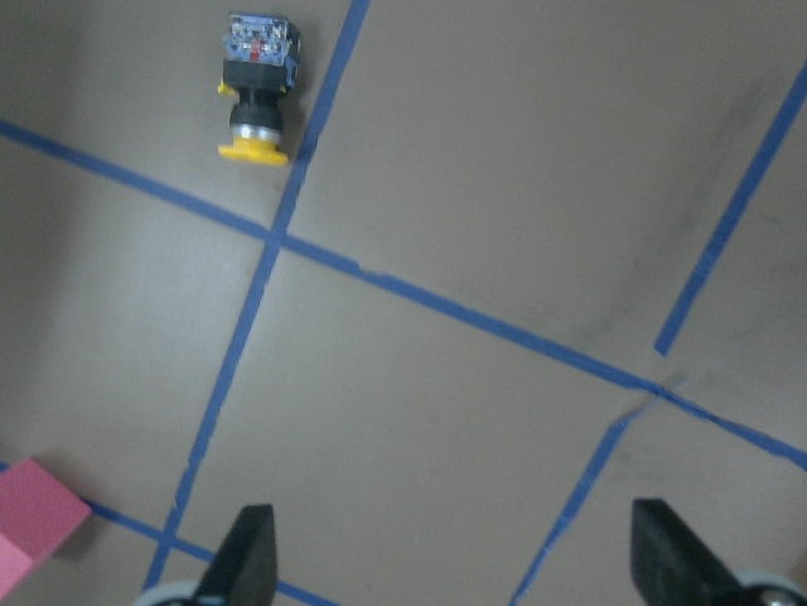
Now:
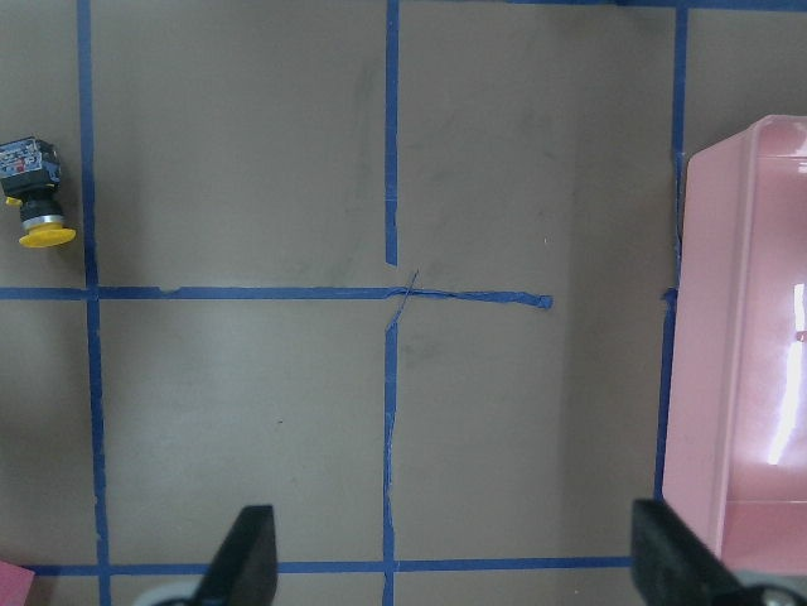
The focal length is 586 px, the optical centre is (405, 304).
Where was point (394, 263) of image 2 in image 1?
[662, 351]
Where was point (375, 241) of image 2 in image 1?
[651, 316]
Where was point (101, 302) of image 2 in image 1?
[282, 251]
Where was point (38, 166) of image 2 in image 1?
[279, 60]
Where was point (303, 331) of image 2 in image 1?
[508, 385]
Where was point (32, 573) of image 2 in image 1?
[87, 508]
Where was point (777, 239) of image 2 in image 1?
out of view
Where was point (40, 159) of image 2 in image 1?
[285, 53]
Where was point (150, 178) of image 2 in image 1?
[405, 122]
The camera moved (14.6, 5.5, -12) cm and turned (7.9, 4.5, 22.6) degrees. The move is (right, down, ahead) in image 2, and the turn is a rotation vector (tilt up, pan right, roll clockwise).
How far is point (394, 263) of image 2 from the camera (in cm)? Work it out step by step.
In image 1: (662, 351)
Lens distortion: small
Without the rotation = (662, 351) rotated by (-7.9, -4.5, -22.6) degrees = (626, 337)
Shift in x = 626 - 394 = 232 px
Pixels from centre = 626 - 405 = 221 px
Depth = (focal length · move right - pixels from centre · move ahead) / shift = (586 · 14.6 - 221 · (-12)) / 232 = (8555.6 - (-2652)) / 232 = 11207.6 / 232 = 48.3 cm
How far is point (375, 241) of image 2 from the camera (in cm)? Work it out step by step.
In image 1: (651, 316)
Lens distortion: small
Without the rotation = (651, 316) rotated by (-7.9, -4.5, -22.6) degrees = (602, 309)
Shift in x = 602 - 375 = 227 px
Pixels from centre = 602 - 405 = 197 px
Depth = (focal length · move right - pixels from centre · move ahead) / shift = (586 · 14.6 - 197 · (-12)) / 227 = (8555.6 - (-2364)) / 227 = 10919.6 / 227 = 48.1 cm
